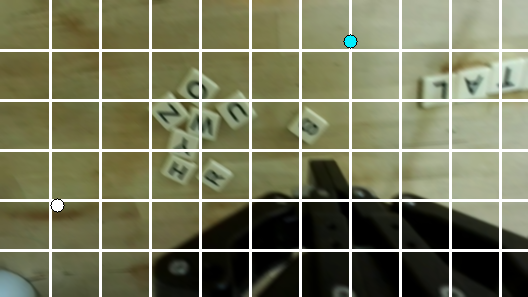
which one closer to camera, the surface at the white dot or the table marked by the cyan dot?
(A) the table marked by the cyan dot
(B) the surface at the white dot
A
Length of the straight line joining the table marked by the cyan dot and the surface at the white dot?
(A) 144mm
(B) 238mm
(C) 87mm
B
